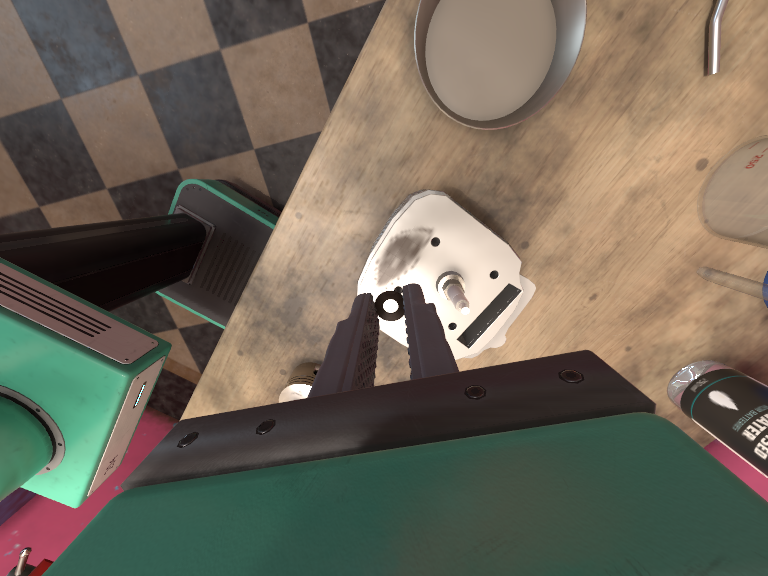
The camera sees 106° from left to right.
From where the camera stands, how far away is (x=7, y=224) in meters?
1.250

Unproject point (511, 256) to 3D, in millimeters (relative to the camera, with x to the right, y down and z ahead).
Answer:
(112, -28, 253)

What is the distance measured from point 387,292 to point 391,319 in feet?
0.062

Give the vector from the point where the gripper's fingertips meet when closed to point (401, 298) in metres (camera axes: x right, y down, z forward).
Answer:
(0.007, -0.005, -0.004)

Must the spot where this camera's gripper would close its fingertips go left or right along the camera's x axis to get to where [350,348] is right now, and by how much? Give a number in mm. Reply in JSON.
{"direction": "left", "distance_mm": 18}

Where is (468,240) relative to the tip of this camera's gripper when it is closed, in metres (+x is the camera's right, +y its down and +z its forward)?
(0.069, -0.053, 0.064)

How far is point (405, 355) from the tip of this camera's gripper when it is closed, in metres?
0.200

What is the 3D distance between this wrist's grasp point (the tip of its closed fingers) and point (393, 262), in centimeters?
8.0

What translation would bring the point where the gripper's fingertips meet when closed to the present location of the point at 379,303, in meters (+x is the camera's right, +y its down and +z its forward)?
(-0.007, -0.002, -0.002)

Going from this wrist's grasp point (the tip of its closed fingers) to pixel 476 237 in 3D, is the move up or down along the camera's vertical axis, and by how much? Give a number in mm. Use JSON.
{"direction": "up", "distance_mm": 55}

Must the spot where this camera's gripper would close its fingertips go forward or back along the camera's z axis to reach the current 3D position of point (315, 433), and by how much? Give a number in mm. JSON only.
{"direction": "back", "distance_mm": 121}

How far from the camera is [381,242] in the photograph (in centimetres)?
26.3

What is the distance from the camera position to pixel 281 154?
1125 millimetres

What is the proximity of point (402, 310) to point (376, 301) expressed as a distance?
1.8cm

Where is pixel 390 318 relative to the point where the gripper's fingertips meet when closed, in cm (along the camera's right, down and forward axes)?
(0.0, 0.8, 0.1)

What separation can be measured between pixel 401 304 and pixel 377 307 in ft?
0.051

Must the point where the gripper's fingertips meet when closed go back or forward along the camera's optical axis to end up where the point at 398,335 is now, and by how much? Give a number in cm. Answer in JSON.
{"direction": "forward", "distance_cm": 9.7}

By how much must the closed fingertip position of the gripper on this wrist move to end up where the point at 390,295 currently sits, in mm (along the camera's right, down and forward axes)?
(0, -7, -4)

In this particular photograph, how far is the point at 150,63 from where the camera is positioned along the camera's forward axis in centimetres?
103.9

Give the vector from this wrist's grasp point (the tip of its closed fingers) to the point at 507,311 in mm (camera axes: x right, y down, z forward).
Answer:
(112, 11, 85)
